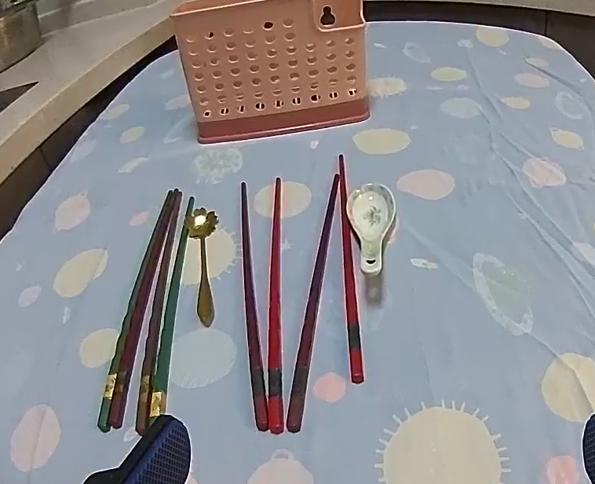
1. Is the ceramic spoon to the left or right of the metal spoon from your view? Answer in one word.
Right
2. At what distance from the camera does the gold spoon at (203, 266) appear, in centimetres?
The depth is 36.5 centimeters.
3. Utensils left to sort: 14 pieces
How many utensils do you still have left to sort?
I have 14 pieces left to sort.
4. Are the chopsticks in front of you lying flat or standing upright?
The chopsticks are lying flat.
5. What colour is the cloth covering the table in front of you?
The cloth is light blue with pale spots in other colours.
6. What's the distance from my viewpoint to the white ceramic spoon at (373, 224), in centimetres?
Looks like 36.9 centimeters.
